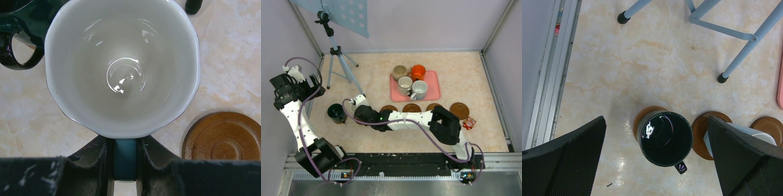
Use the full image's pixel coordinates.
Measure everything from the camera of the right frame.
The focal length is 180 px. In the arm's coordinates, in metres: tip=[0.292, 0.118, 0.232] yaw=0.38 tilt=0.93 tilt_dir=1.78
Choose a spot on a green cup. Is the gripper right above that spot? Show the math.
Green cup: at (666, 139)
Going straight down, the gripper lands at: (633, 111)
Offset right in the picture ≈ 0.067 m
Offset up in the picture ≈ -0.057 m
Picture right, in the arm's axes = (cos(yaw), sin(yaw)) = (cos(0.38), sin(0.38)) = (0.929, 0.371)
Picture up, in the arm's axes = (-sin(yaw), cos(yaw)) = (-0.371, 0.929)
Move = offset right × picture right + offset up × picture up = 0.067 × (0.929, 0.371) + (-0.057) × (-0.371, 0.929) = (0.083, -0.028) m
Target = tip + move = (0.292, 0.118) + (0.083, -0.028) = (0.375, 0.090) m
Length of the move = √(0.083² + (-0.028)²) = 0.088 m
Lined up (within 0.02 m)? 0.088 ≥ 0.02, so no
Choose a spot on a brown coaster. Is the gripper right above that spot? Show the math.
Brown coaster: at (700, 128)
Going straight down, the gripper lands at: (633, 111)
Offset right in the picture ≈ 0.145 m
Offset up in the picture ≈ -0.039 m
Picture right, in the arm's axes = (cos(yaw), sin(yaw)) = (cos(0.38), sin(0.38)) = (0.929, 0.371)
Picture up, in the arm's axes = (-sin(yaw), cos(yaw)) = (-0.371, 0.929)
Move = offset right × picture right + offset up × picture up = 0.145 × (0.929, 0.371) + (-0.039) × (-0.371, 0.929) = (0.149, 0.018) m
Target = tip + move = (0.292, 0.118) + (0.149, 0.018) = (0.441, 0.136) m
Length of the move = √(0.149² + 0.018²) = 0.150 m
Lined up (within 0.02 m)? 0.150 ≥ 0.02, so no
